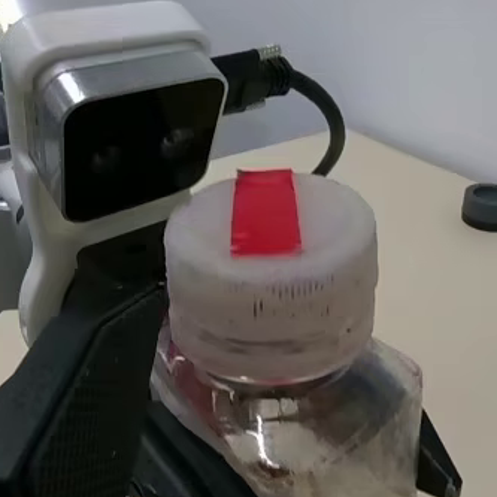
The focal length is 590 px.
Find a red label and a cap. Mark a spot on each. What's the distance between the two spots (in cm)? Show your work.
Red label: pixel (264, 221), depth ≈ 10.5 cm
Cap: pixel (269, 318), depth ≈ 9.8 cm
Offset across the image ≈ 1.6 cm
Depth offset = 10.5 − 9.8 = 0.7 cm
Distance = √(offset across the image² + depth offset²) = √(1.6² + 0.7²) = 1.7 cm
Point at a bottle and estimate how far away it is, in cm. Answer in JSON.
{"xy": [272, 367], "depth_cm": 10.4}
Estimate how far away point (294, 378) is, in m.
0.107
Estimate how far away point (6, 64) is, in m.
0.129
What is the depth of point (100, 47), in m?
0.129
